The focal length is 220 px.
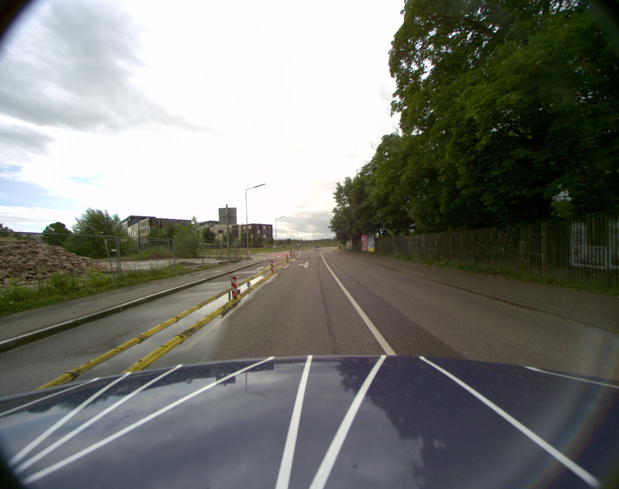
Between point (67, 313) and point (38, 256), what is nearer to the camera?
point (67, 313)

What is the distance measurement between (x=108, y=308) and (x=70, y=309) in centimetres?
105

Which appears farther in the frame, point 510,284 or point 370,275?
point 370,275

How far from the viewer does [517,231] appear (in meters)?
7.96

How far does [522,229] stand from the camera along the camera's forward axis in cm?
781

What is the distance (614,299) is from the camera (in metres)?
5.06

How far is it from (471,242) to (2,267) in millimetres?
21906

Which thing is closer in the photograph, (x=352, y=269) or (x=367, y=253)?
(x=352, y=269)

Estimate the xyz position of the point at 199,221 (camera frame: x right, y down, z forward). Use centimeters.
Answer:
(-1657, -378, 3244)

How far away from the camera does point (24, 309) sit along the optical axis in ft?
18.4

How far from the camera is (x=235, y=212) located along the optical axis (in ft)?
62.4

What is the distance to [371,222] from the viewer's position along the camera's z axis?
21633 mm

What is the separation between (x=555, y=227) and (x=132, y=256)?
144 ft

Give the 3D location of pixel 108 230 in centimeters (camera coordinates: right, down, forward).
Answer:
(-3510, -284, 3779)

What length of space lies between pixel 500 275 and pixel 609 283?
108 inches

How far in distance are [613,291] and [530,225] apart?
117 inches

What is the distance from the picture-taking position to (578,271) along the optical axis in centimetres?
628

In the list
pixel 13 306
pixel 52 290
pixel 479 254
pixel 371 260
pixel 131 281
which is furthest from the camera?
pixel 371 260

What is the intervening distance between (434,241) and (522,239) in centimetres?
578

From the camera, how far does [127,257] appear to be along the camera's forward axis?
3290 cm

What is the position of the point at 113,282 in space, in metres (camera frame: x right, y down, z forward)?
(-7.82, 1.42, 8.62)

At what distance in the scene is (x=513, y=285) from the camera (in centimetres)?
716

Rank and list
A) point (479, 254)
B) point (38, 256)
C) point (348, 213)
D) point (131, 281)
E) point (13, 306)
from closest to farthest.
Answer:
1. point (13, 306)
2. point (131, 281)
3. point (479, 254)
4. point (38, 256)
5. point (348, 213)
